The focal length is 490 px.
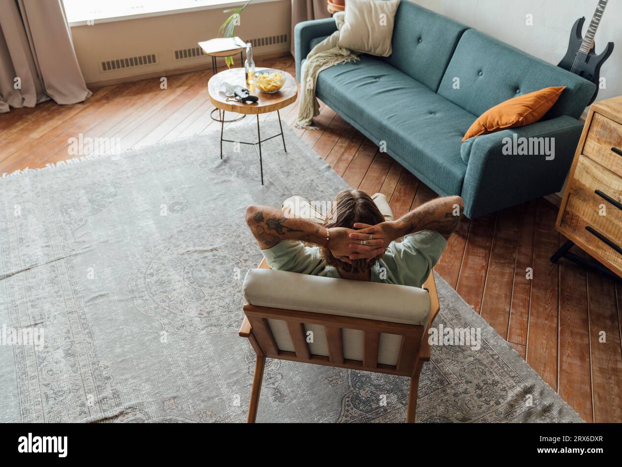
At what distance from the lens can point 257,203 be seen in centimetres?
298

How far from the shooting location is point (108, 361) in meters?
2.14

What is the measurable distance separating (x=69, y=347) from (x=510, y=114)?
7.88 ft

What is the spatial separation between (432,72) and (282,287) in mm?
2490

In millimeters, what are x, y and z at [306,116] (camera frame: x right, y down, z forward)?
(-36, -904, 3764)

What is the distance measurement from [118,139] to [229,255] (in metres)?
1.65

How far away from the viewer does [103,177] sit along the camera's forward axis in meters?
3.23

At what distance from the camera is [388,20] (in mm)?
3587

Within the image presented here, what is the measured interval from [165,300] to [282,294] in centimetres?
118

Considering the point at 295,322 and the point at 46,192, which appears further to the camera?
the point at 46,192

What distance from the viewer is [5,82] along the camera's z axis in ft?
12.8

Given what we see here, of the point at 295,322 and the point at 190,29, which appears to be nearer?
the point at 295,322

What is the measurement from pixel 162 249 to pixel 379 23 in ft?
7.51

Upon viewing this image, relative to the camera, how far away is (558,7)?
2.76m

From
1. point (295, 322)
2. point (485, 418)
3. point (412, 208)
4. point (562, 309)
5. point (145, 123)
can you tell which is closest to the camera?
point (295, 322)

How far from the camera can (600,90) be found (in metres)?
2.68

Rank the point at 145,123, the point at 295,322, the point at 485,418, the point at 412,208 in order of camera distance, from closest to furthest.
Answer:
the point at 295,322
the point at 485,418
the point at 412,208
the point at 145,123

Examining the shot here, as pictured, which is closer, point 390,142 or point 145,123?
point 390,142

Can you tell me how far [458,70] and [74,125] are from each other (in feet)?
9.54

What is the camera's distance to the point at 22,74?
3.93 m

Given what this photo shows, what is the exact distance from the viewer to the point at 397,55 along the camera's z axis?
11.9 feet

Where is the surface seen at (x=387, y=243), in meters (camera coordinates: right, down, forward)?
(0.24, 0.03, 1.51)

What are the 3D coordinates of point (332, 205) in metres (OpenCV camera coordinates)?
(0.07, -0.09, 1.60)
